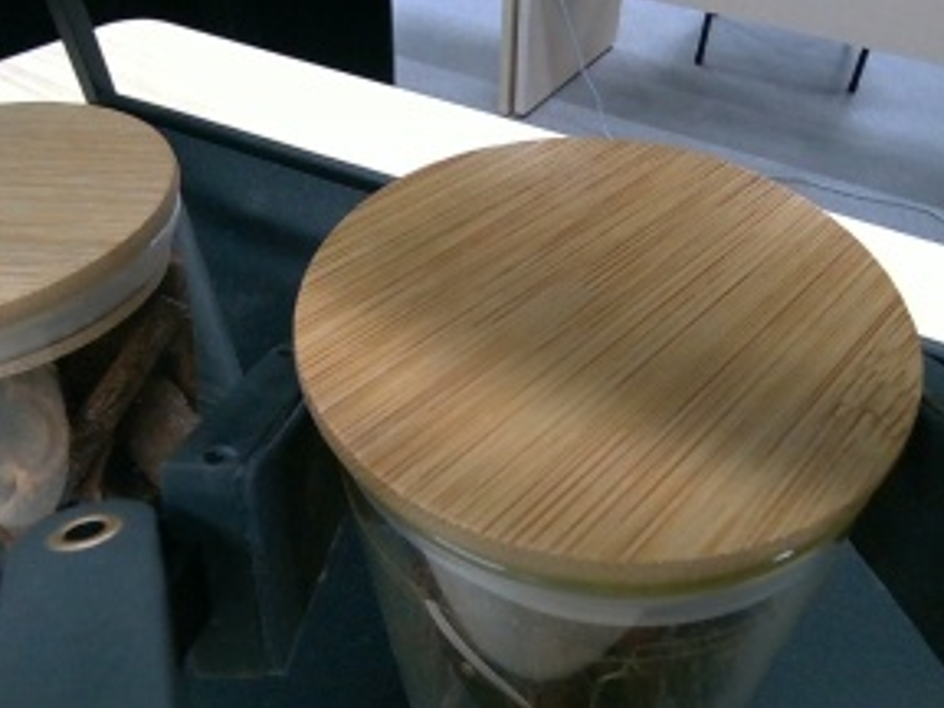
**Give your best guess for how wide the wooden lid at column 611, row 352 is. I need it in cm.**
Approximately 5.9 cm.

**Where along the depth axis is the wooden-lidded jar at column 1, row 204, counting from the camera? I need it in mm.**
Approximately 116 mm.

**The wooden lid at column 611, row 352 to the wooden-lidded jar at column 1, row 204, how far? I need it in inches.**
Approximately 4.3 in.

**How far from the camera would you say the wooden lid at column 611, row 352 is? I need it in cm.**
Approximately 6.5 cm.

